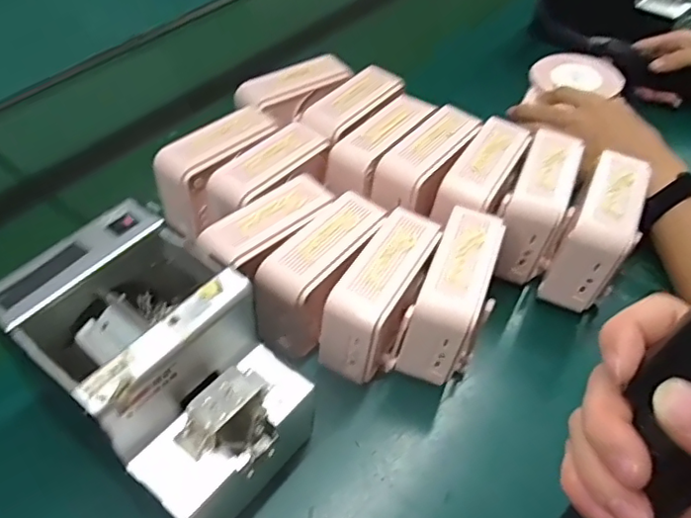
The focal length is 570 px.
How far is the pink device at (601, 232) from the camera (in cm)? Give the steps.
Edges: (635, 158), (568, 309)
Actual size ≈ 14.9 cm
Size in the image = √((635 − 568)² + (309 − 158)²) = 165 px
Distance from the camera = focal length × actual size ÷ size in the image = 570 × 14.9 ÷ 165 = 51.5 cm
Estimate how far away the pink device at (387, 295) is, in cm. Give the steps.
Edges: (413, 212), (333, 371)
Actual size ≈ 14.8 cm
Size in the image = √((413 − 333)² + (371 − 212)²) = 178 px
Distance from the camera = focal length × actual size ÷ size in the image = 570 × 14.8 ÷ 178 = 47.4 cm
